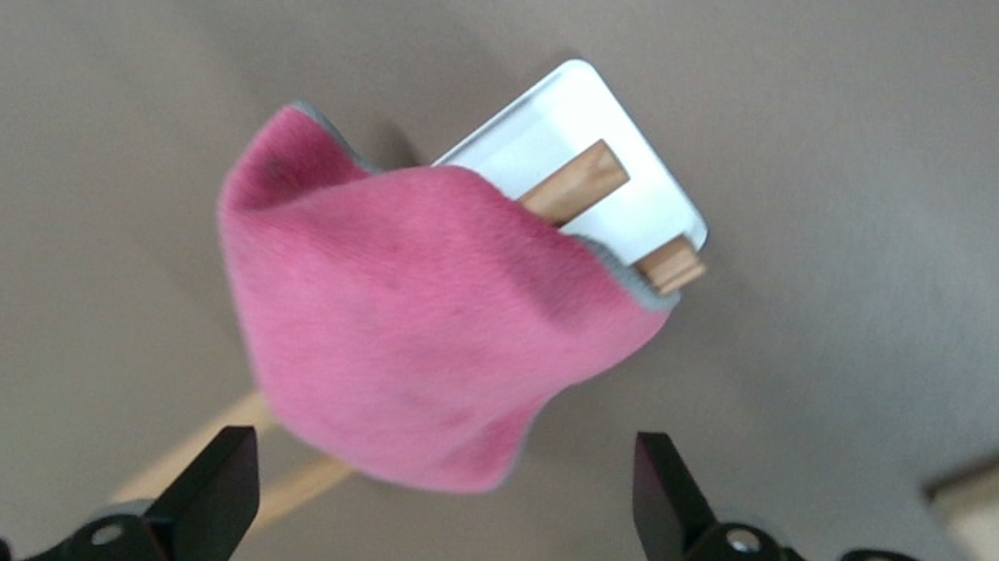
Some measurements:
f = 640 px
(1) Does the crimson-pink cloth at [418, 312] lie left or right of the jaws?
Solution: Left
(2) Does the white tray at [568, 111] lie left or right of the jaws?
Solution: Right
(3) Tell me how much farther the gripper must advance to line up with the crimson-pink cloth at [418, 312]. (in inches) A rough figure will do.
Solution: Approximately 1 inch
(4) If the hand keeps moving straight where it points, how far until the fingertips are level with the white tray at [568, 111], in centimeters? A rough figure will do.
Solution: Approximately 15 centimeters
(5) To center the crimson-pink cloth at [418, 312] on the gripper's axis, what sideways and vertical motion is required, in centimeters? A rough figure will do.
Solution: Left: 1 centimeter / up: 3 centimeters
